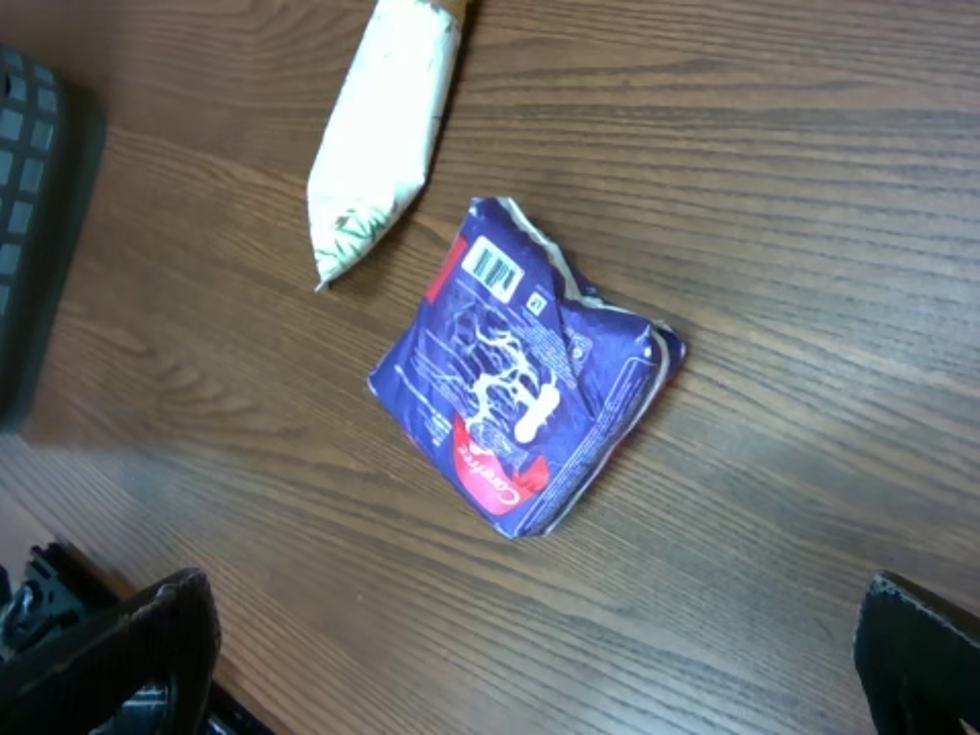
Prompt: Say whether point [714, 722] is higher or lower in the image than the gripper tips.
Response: lower

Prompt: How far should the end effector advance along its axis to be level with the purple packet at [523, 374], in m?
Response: 0.209 metres

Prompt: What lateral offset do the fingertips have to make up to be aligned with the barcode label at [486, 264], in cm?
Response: 2.4 centimetres to the left

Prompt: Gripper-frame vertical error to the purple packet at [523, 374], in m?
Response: 0.063 metres down

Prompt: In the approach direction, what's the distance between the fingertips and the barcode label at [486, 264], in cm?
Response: 24.3 centimetres

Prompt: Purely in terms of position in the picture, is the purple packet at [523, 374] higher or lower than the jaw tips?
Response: higher

